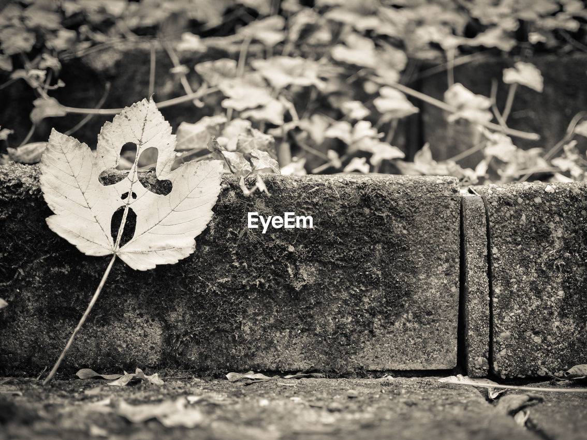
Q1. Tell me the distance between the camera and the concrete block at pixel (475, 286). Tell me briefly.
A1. 45.2cm or so.

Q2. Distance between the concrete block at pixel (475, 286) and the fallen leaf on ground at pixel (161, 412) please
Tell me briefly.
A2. About 26.6cm.

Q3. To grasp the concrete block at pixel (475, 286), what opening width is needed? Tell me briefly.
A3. 2.0cm wide.

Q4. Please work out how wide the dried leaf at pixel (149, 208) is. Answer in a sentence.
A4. It's about 13.7cm across.

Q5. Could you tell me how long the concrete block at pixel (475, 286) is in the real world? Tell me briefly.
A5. 15.2cm.

